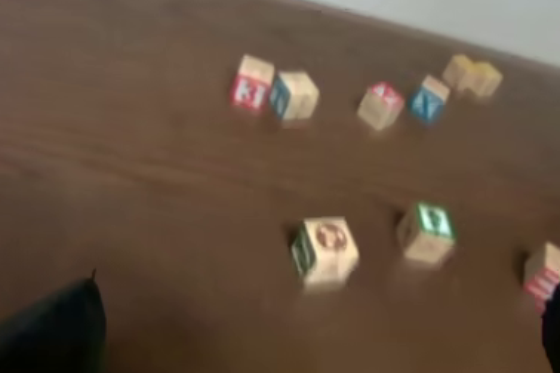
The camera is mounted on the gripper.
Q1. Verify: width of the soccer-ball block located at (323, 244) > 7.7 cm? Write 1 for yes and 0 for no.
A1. 0

